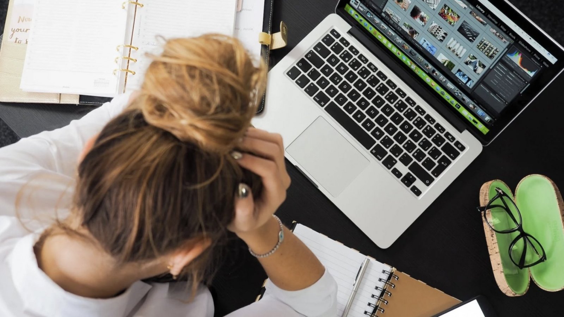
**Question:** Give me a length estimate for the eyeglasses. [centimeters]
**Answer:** 11.9

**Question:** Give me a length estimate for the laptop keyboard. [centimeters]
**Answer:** 28.4

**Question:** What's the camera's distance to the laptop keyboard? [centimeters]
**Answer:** 76.6

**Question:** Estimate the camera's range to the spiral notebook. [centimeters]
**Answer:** 71.6

